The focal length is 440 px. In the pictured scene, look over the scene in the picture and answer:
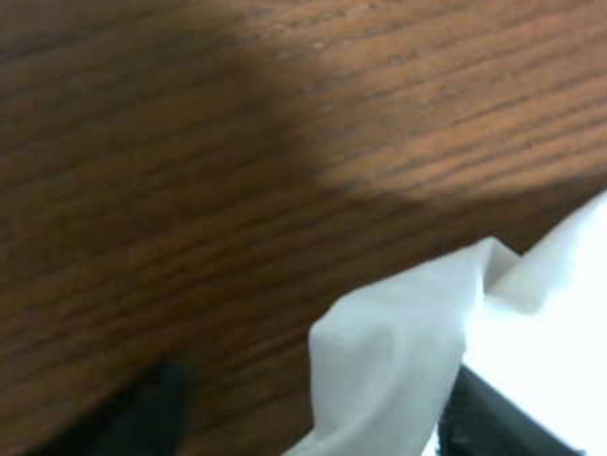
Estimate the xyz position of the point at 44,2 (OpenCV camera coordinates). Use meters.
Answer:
(-0.053, -0.046, 0.089)

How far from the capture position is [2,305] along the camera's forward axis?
9.2 cm

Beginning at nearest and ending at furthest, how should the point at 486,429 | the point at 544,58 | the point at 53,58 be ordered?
the point at 486,429, the point at 53,58, the point at 544,58

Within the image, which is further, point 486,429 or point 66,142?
point 66,142

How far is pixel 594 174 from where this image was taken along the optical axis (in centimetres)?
11.6

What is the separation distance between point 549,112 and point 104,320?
0.118m

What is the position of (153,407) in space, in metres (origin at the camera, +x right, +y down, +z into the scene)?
(-0.027, 0.032, 0.079)

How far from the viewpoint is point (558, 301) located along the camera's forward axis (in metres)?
0.107

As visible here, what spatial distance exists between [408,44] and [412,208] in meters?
0.039

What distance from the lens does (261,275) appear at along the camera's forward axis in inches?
4.00

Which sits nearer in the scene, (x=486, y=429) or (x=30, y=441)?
(x=486, y=429)

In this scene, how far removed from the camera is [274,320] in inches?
4.06

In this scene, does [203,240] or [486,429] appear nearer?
[486,429]

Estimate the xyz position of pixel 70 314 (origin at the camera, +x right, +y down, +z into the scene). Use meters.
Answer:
(-0.050, 0.019, 0.095)

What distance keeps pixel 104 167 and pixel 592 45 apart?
0.124 m

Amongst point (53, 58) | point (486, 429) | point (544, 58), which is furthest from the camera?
point (544, 58)

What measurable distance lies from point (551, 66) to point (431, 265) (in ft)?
0.197

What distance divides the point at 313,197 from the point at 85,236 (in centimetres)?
5.0

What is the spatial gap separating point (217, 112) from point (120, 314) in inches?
1.93

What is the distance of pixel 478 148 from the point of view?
10.9 centimetres

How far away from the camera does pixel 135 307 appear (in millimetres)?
97

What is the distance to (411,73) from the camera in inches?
4.11

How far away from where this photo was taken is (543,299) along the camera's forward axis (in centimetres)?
10.6
